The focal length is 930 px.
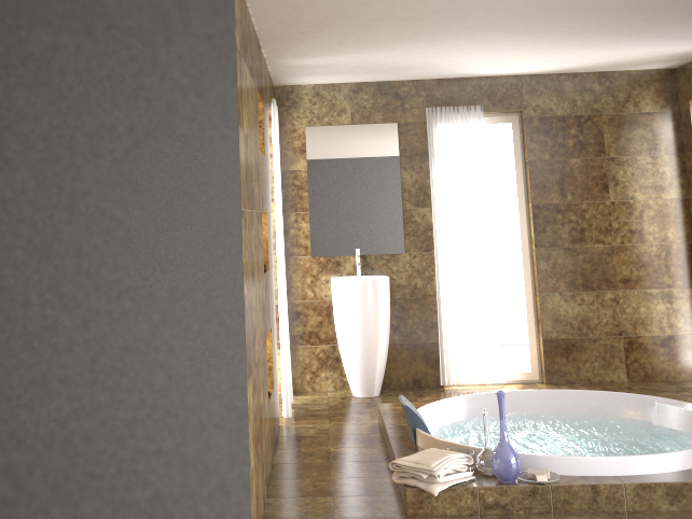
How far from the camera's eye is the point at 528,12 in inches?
207

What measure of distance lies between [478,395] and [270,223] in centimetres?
175

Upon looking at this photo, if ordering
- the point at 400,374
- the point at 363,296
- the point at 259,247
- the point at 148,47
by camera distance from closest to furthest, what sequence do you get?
the point at 148,47 → the point at 259,247 → the point at 363,296 → the point at 400,374

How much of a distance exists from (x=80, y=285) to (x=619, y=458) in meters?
2.67

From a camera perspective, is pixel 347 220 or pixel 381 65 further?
pixel 347 220

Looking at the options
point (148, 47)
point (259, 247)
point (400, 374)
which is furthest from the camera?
point (400, 374)

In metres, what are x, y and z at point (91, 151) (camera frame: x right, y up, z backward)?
(-1.09, 0.45, -3.93)

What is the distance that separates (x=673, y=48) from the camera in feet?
22.4

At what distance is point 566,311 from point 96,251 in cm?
485

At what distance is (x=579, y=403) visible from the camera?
6.44 meters

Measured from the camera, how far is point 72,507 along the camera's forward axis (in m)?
3.99

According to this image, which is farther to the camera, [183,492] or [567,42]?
[567,42]

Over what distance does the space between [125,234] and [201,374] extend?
659 mm

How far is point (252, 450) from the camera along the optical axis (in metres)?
4.18

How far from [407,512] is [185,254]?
1651 millimetres

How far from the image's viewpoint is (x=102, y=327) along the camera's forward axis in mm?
3963

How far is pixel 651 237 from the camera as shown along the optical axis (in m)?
7.87

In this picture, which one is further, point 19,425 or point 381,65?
point 381,65

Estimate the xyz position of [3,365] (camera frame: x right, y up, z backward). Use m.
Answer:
(-1.43, -0.44, -3.96)

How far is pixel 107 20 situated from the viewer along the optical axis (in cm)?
390

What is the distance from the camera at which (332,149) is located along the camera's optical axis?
775cm

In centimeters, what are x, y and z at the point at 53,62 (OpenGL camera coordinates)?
(-127, 84, -390)

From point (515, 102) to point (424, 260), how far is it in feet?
4.95
